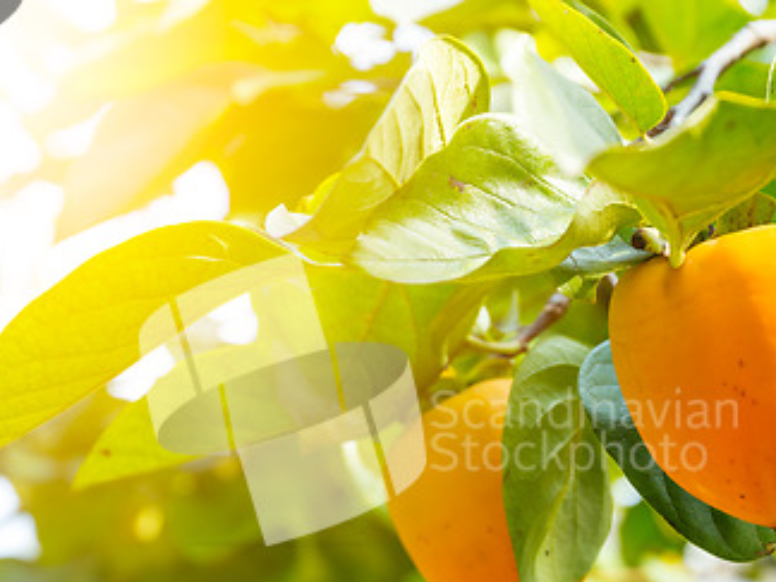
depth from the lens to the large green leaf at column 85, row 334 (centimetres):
41.3
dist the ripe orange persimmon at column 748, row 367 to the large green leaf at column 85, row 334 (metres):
0.163
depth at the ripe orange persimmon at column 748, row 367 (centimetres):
39.7
